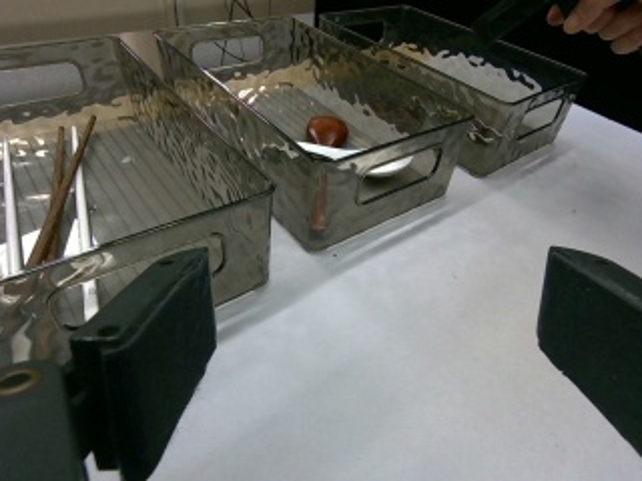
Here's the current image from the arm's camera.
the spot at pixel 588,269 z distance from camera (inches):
3
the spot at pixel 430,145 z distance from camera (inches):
12
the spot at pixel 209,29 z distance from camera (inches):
17
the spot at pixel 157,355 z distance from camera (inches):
3
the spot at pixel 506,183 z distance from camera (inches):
16
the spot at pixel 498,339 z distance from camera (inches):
11
